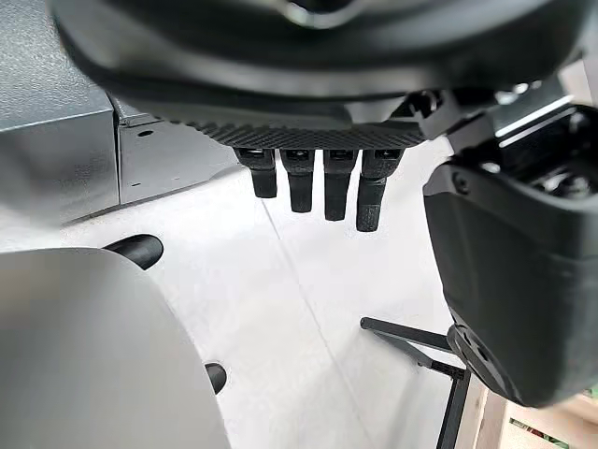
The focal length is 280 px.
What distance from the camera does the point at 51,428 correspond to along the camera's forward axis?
11.8 cm

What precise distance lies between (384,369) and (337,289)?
28.1cm

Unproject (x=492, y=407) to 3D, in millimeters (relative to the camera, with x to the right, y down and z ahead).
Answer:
(274, 266, 436)

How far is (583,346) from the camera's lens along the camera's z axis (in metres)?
0.059

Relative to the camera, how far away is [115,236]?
49.5 cm

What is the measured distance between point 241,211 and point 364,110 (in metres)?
0.574

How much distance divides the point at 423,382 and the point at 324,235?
578 mm

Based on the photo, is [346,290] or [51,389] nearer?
[51,389]

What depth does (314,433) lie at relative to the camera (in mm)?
669

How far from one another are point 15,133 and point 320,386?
693mm

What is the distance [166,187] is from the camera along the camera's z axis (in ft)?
1.653

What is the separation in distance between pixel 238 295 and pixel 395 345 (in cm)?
48.2

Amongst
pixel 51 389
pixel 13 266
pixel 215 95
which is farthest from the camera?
pixel 13 266

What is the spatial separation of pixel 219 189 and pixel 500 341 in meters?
0.580

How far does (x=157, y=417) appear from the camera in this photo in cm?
14.9

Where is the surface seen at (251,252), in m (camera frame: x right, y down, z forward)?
(-0.136, 0.038, 0.616)

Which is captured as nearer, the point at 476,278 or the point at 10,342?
the point at 476,278

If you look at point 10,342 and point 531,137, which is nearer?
point 531,137

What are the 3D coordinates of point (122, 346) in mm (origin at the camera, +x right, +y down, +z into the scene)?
(-111, 65, 164)

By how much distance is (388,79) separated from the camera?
0.051m

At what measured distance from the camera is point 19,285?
154mm

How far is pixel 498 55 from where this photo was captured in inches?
1.81

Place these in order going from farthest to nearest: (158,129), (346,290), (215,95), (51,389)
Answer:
(346,290) → (158,129) → (51,389) → (215,95)
